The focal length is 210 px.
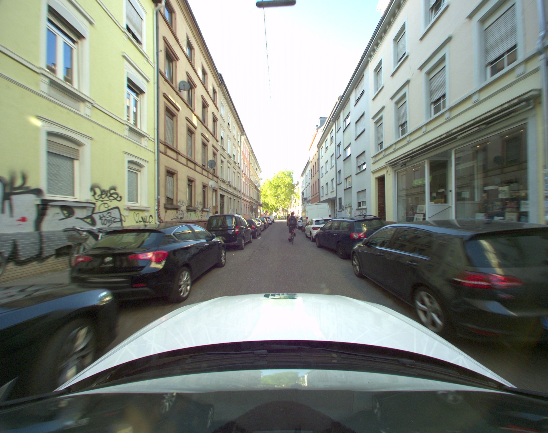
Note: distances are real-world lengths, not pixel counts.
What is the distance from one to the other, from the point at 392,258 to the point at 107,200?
28.7 feet

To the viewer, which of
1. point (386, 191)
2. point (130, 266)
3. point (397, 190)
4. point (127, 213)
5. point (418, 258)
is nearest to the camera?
point (418, 258)

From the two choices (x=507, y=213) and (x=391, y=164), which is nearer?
(x=507, y=213)

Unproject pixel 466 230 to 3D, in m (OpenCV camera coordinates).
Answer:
(2.28, 0.18, 2.49)

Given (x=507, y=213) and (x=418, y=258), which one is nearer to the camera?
(x=418, y=258)

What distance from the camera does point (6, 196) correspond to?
14.8ft

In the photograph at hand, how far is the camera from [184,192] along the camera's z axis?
505 inches

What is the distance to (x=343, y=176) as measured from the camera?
1922 cm

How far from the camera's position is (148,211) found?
926 cm

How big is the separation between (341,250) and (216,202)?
47.7ft

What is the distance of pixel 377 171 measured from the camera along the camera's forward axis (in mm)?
12278

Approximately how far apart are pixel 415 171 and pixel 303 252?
7938 mm

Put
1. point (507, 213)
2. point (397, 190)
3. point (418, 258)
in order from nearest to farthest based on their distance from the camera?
1. point (418, 258)
2. point (507, 213)
3. point (397, 190)

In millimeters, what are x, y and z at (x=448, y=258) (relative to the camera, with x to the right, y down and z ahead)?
(2072, 519, 2488)

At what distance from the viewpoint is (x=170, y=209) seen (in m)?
11.2

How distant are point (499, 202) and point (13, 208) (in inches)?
503

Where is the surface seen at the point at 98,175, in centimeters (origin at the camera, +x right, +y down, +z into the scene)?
(-593, -132, 679)

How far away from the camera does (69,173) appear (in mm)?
6142

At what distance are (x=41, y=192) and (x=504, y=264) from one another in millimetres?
8938

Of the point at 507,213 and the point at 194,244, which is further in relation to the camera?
the point at 507,213

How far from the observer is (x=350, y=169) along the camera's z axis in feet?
56.7

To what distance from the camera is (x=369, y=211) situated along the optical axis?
1362 centimetres

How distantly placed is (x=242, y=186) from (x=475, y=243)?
104 ft
